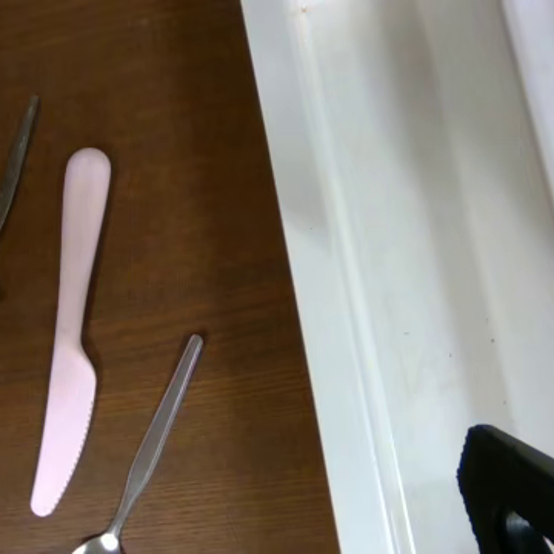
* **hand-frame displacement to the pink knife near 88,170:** left 2.7in, up 0.5in, forward 6.8in
